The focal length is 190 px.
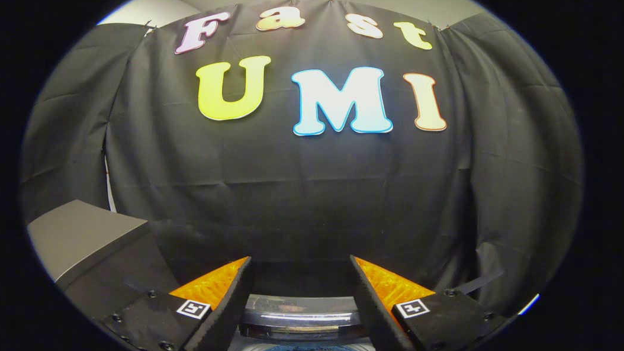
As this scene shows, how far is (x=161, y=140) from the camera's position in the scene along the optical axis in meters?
0.612

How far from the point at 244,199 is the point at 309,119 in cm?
41.1

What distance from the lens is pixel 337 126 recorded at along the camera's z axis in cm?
64.7

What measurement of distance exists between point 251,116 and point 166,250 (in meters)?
0.786

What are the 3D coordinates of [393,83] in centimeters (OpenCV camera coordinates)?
(32.2, -41.5, 63.1)

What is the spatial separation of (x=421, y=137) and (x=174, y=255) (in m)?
1.213

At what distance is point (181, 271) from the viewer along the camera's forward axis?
671 mm

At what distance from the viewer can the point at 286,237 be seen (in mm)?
713

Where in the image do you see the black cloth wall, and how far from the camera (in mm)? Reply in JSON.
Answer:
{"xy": [299, 189], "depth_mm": 686}

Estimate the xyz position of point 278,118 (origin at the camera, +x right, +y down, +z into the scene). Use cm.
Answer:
(-11.8, -23.5, 66.2)

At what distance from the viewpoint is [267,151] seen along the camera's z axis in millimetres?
675

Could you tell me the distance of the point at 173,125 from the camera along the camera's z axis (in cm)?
62.1

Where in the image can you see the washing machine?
[302, 319]

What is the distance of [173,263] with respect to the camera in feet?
2.161

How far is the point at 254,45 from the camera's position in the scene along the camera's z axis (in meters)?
0.629

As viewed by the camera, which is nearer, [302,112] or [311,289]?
[302,112]

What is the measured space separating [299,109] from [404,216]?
0.613 meters
